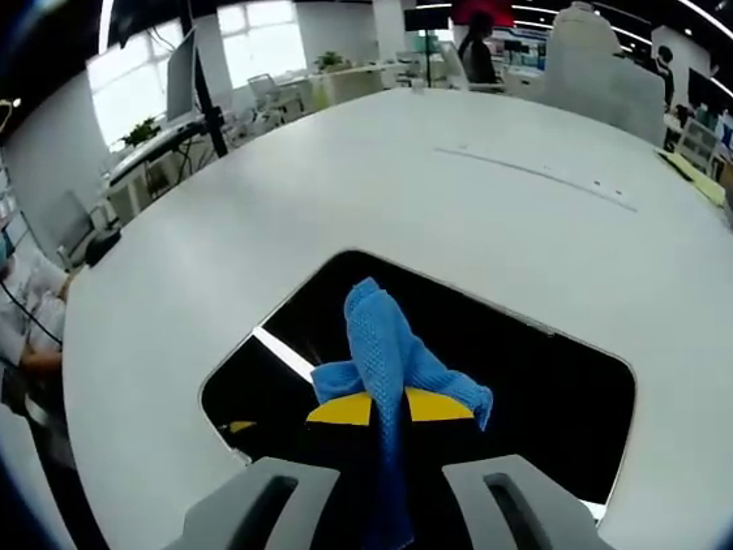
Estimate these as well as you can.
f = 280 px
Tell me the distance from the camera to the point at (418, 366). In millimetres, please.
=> 118 mm.
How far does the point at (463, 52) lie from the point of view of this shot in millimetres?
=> 1393 mm.
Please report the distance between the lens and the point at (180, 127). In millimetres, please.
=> 455 mm.
